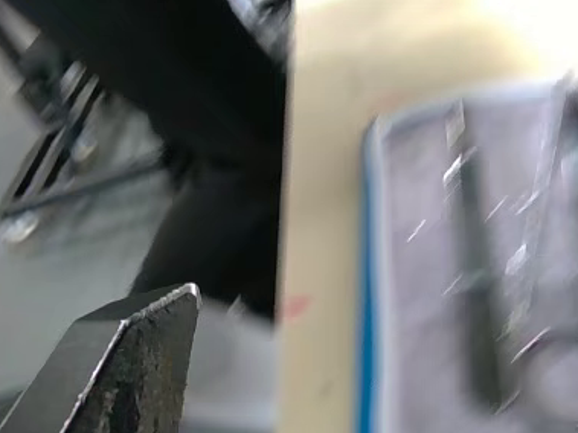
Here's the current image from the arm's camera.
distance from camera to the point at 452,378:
14.4 cm.
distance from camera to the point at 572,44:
23.3 cm.
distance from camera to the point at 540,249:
16.1 cm.
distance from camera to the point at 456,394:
14.0 cm.
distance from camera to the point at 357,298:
17.8 cm.
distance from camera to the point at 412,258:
17.9 cm.
